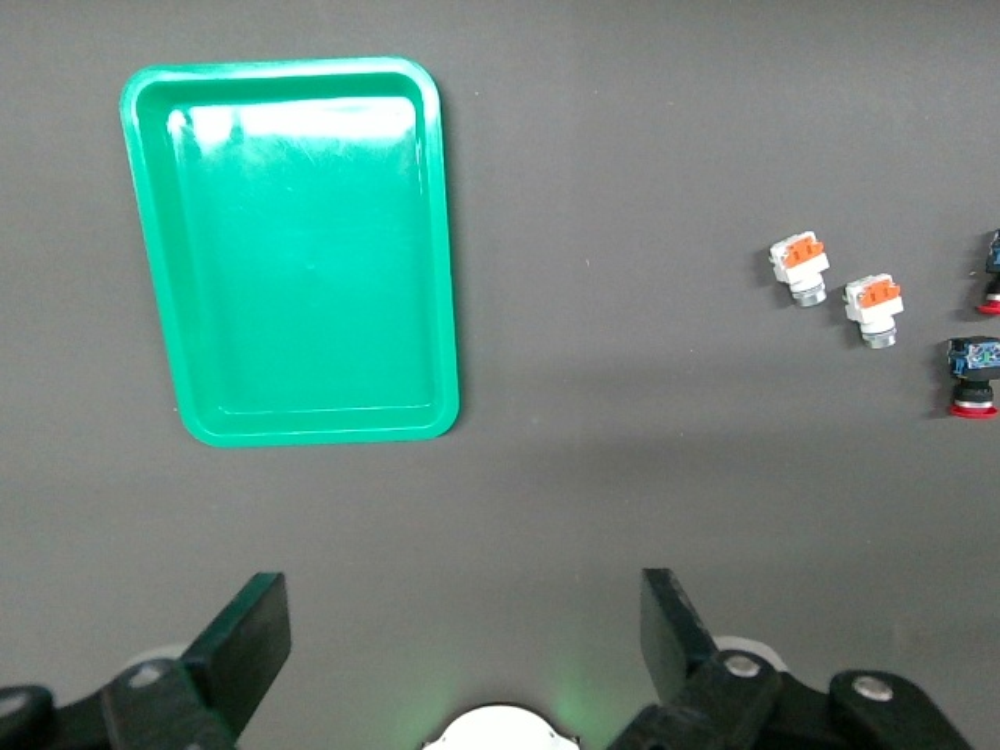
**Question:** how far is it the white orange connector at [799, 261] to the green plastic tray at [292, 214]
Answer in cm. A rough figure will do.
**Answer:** About 45cm.

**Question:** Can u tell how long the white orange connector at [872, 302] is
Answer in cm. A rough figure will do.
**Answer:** About 7cm.

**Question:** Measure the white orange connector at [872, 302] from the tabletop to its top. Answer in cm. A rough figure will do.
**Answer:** About 3cm.

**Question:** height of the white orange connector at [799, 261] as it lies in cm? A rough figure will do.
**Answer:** About 3cm.

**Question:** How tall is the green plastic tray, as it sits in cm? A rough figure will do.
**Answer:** About 3cm.

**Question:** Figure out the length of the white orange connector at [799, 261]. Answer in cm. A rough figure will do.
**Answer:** About 6cm.

